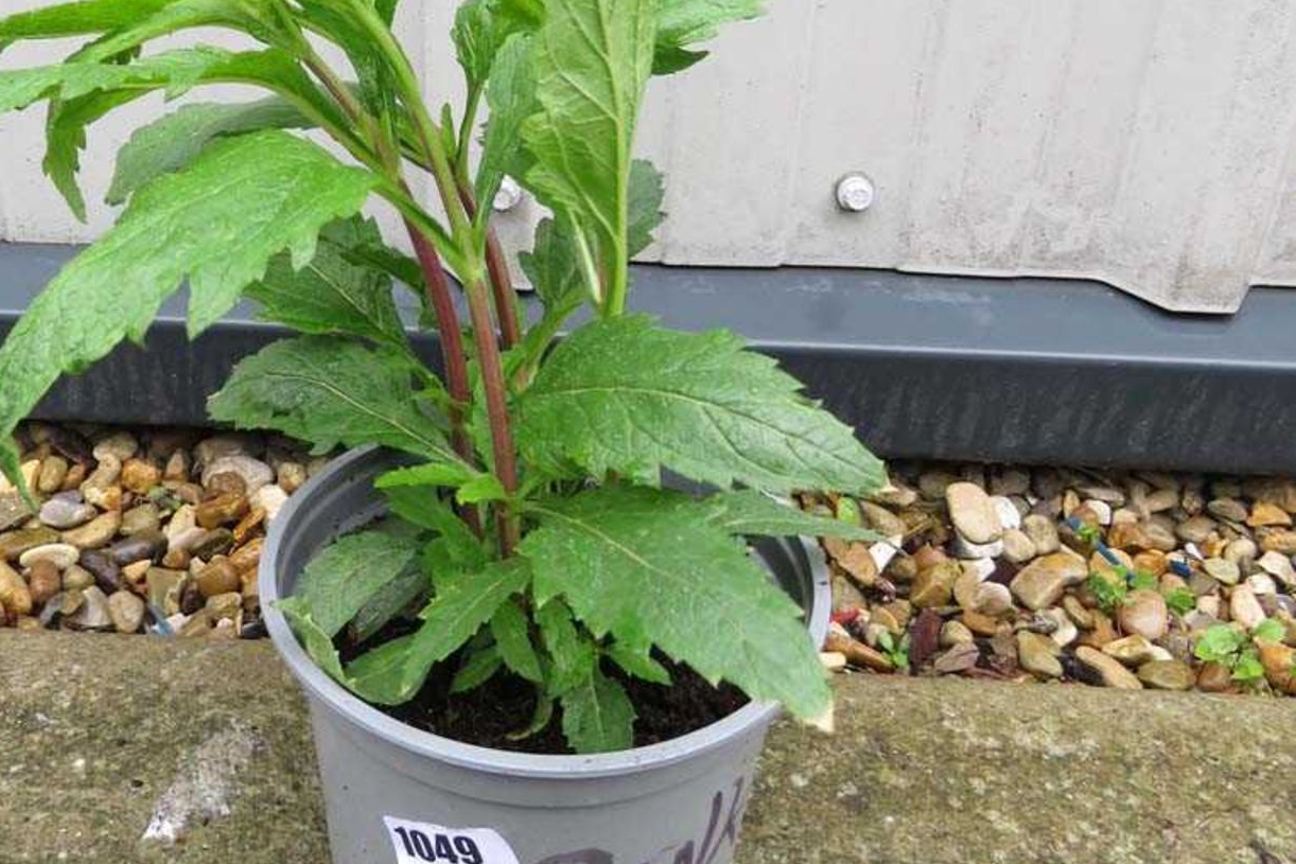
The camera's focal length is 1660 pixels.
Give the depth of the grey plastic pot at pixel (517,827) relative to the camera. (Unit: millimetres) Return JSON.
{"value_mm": 508}

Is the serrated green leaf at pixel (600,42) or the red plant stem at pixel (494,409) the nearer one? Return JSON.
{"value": "serrated green leaf"}

